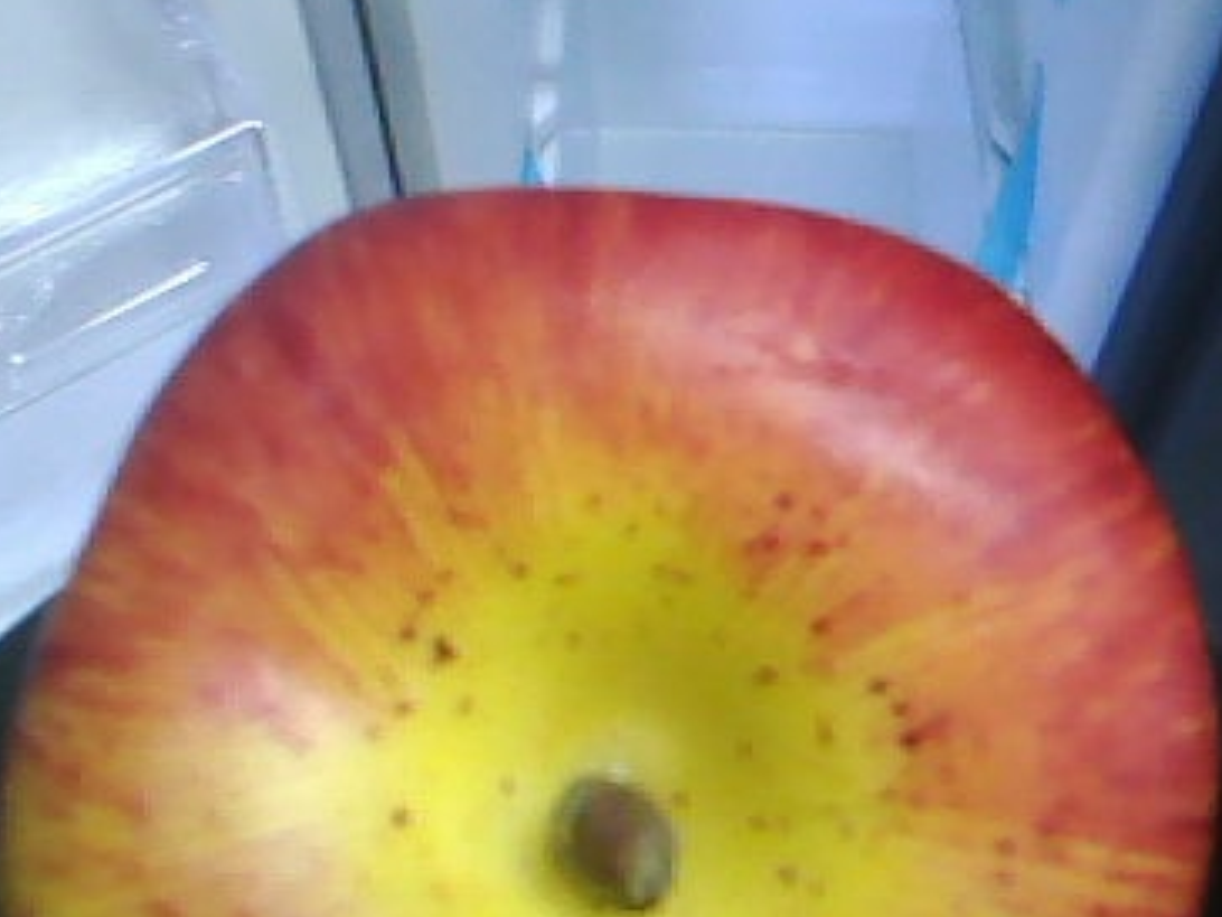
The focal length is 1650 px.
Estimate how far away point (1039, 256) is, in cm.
95.1
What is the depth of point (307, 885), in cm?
8.0
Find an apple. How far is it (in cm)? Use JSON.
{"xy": [622, 686], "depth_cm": 8.6}
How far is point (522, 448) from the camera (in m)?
0.087
